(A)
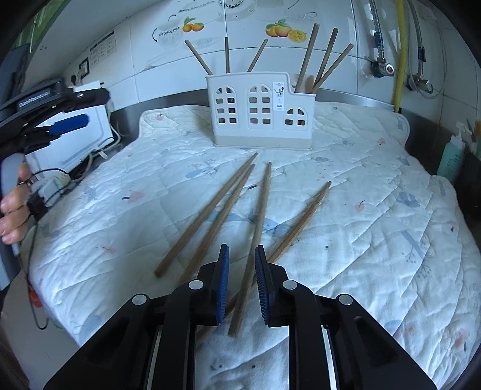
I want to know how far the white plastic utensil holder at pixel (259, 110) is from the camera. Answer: approximately 11.4 in
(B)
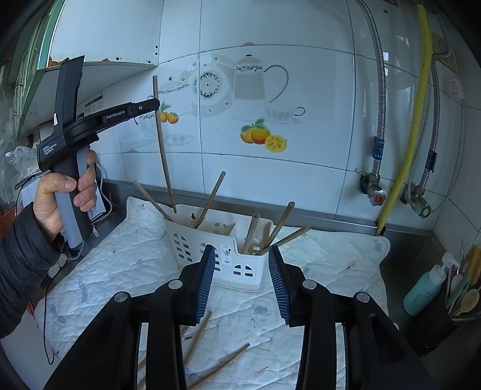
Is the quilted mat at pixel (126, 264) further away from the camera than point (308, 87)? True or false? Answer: true
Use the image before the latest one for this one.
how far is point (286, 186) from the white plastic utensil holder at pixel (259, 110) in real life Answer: approximately 6.1 in
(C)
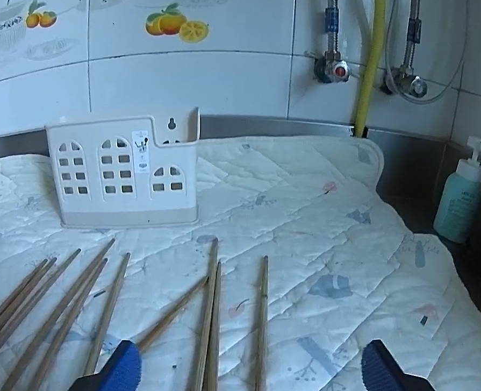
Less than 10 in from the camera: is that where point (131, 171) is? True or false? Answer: false
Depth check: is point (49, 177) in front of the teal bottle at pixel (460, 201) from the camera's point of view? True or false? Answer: false
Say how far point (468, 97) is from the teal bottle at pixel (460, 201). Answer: approximately 9.4 in
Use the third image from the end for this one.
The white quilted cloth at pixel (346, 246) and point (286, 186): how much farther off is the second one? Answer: approximately 3.2 in
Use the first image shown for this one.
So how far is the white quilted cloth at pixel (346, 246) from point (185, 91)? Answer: approximately 21.3 in
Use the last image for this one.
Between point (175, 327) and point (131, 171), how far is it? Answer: approximately 8.1 in
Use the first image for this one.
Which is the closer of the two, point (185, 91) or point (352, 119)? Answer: point (352, 119)
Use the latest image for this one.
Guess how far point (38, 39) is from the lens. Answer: approximately 18.0 in
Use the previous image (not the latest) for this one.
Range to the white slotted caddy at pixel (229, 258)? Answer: approximately 12.2 in
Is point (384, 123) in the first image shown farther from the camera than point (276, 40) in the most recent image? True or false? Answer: false
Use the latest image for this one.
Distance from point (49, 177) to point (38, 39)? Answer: approximately 10.0 in
